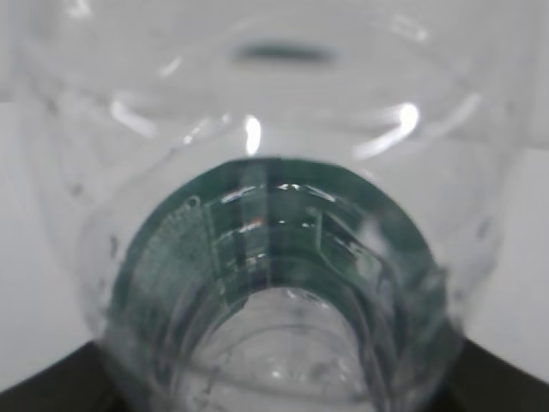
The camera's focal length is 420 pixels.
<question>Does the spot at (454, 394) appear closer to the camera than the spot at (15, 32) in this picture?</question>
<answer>Yes</answer>
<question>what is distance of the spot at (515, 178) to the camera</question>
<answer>0.310 meters</answer>
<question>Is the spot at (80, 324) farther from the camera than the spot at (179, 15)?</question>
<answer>No</answer>
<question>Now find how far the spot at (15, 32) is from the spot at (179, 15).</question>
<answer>0.135 meters</answer>
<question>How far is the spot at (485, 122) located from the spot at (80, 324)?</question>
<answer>0.338 meters</answer>
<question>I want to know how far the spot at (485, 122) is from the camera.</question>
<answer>0.361 meters</answer>
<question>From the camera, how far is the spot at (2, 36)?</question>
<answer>0.345 meters</answer>
